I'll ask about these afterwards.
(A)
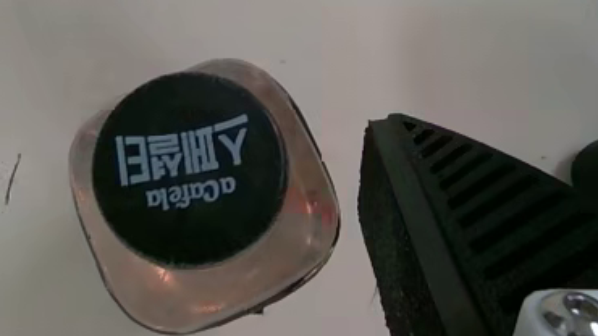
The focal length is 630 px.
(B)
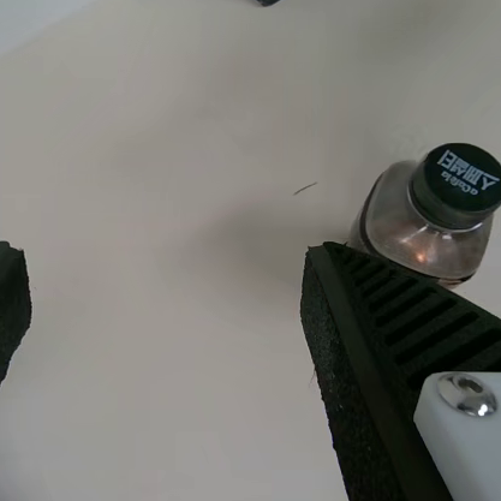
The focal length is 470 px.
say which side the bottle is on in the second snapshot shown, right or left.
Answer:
right
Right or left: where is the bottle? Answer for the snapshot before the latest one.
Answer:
left
